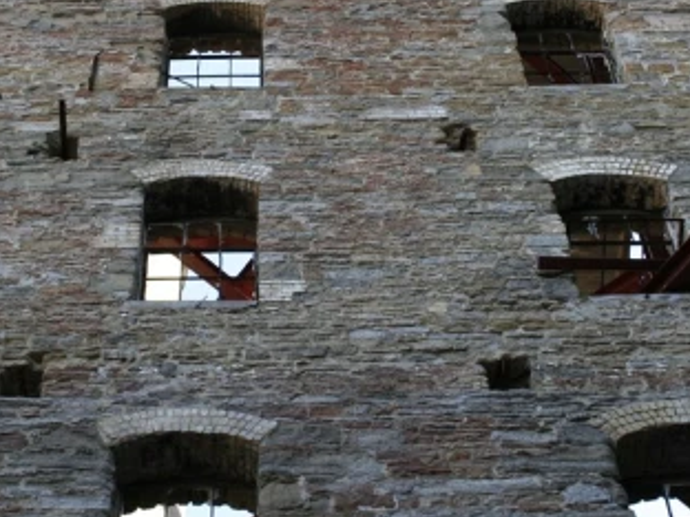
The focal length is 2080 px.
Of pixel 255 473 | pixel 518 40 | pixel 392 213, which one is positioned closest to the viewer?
pixel 255 473

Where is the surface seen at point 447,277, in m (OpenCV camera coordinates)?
(0.72, 0.13, 14.64)

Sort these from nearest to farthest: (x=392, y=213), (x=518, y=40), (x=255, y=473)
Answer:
(x=255, y=473) < (x=392, y=213) < (x=518, y=40)

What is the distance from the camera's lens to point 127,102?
17.0m

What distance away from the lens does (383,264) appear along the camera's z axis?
1477cm

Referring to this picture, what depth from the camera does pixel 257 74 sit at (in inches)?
718

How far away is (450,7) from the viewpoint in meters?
18.7

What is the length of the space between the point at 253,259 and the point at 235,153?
49.5 inches

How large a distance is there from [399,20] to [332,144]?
2.49 meters

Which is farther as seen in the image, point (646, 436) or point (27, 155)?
point (27, 155)

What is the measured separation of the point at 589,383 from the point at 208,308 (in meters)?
2.65

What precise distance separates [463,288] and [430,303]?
12.7 inches

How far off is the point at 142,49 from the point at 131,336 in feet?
15.3

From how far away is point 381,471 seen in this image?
1268 centimetres

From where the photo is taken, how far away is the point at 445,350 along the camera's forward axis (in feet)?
45.5

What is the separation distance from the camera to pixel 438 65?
57.9 ft

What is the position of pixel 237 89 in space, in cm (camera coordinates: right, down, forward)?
(-90, -142, 1734)

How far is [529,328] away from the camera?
1412 centimetres

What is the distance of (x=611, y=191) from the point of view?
16084mm

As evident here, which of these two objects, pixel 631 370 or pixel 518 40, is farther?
pixel 518 40

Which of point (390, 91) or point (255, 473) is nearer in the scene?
point (255, 473)

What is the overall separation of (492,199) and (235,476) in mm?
3545

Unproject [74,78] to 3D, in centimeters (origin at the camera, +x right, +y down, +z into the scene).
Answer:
(-229, -152, 1744)
